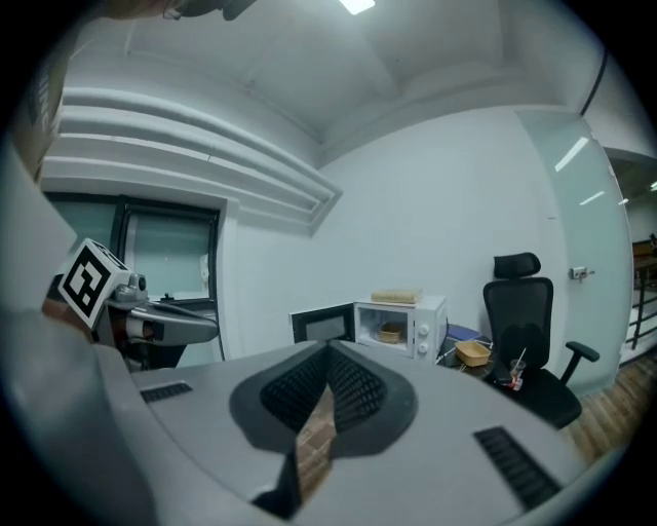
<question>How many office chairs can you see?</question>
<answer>Just one.</answer>
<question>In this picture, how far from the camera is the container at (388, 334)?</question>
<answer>27.5 inches</answer>
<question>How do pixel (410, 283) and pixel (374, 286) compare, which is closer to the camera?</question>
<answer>Pixel (410, 283)</answer>
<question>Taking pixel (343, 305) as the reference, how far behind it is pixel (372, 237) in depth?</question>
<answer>23.0 inches</answer>
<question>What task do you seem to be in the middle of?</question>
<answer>It looks like a task of putting food in or taking it out of a small white microwave, as its door is open with a container inside.</answer>
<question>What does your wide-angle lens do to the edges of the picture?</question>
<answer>It bends straight lines and leaves the corners dark, as a fisheye lens does.</answer>
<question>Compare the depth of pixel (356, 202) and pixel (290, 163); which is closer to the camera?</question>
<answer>Pixel (290, 163)</answer>
